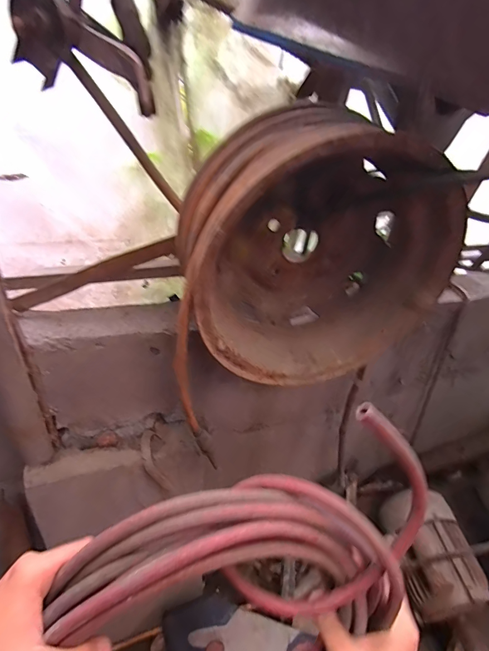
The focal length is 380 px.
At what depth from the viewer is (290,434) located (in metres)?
0.971

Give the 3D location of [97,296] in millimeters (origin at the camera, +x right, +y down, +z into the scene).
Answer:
(-281, -56, 717)

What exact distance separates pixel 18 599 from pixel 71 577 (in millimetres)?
36

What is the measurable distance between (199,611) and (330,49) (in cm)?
115.2

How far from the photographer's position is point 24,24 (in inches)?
13.21

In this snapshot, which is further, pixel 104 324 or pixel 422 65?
pixel 104 324

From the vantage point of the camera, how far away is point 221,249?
0.545m

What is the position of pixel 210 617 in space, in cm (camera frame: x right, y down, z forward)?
(-8.4, 71.3, 91.8)

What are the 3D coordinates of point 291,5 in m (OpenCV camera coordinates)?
(0.046, -0.310, 0.365)

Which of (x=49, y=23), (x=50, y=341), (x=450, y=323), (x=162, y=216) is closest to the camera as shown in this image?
(x=49, y=23)

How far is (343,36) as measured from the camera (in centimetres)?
37.0

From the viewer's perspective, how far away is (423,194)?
1.520 feet

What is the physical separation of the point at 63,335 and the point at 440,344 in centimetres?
80.8

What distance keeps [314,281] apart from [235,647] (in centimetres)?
88.5

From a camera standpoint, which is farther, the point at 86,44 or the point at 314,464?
the point at 314,464

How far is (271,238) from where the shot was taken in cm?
54.4

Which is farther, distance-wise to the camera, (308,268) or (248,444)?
(248,444)

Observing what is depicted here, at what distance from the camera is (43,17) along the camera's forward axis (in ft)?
1.121

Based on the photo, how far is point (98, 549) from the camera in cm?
29.6

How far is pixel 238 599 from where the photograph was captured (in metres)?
1.135

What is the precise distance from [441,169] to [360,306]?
238mm

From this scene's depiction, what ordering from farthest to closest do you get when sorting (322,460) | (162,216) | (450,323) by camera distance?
(322,460), (450,323), (162,216)

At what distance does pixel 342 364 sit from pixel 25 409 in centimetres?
49.7
